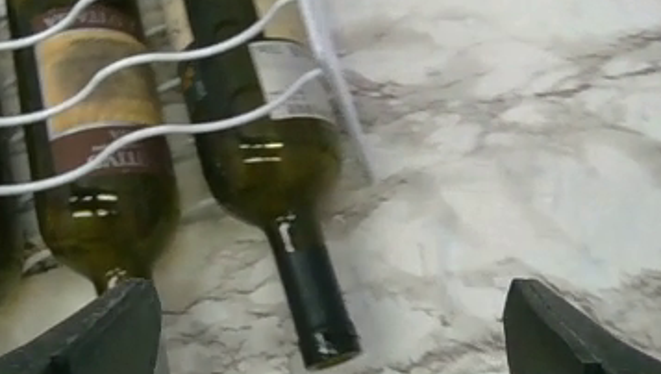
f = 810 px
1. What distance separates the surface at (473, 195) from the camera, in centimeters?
44.9 cm
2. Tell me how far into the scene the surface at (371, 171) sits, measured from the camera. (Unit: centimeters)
46.3 cm
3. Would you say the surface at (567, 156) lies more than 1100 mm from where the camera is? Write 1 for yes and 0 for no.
0
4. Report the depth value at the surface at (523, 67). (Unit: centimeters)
47.0 cm
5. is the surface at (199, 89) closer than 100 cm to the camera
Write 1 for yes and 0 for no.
1
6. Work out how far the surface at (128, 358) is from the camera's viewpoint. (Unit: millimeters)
129 mm
